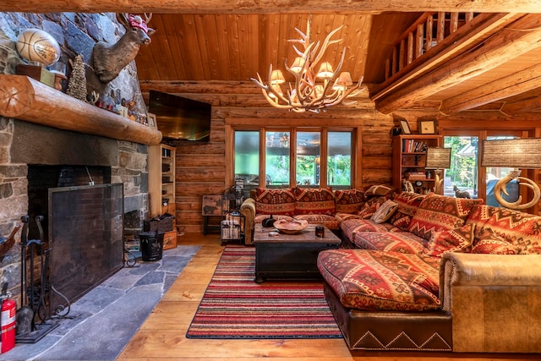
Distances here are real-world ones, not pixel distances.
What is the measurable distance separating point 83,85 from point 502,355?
392 cm

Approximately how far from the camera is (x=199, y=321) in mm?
2199

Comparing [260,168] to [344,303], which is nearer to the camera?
[344,303]

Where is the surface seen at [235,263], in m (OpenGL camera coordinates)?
(-0.44, -1.05, -3.56)

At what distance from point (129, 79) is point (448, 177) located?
5.90 metres

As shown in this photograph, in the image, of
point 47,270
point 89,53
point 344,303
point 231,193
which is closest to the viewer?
point 344,303

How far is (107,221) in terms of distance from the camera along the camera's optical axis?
120 inches

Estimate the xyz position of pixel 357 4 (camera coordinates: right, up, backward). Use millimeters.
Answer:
(502, 1019, -1633)

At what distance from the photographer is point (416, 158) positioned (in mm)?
5172

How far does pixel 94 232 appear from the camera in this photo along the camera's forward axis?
9.30 ft

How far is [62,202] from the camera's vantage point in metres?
2.34

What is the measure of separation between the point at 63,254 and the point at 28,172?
742 millimetres

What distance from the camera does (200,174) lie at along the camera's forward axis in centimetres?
526

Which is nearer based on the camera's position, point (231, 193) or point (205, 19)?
point (205, 19)

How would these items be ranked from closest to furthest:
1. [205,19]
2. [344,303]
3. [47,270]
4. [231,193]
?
[344,303], [47,270], [205,19], [231,193]

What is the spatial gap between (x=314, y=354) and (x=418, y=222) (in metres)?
2.12

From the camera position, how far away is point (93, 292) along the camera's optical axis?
2682 millimetres

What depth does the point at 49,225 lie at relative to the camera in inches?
84.7

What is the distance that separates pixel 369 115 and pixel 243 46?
2.58 meters

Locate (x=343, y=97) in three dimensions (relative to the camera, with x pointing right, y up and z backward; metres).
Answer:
(0.81, 0.92, -3.12)

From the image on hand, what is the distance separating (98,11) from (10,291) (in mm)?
1943

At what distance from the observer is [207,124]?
5.09 meters
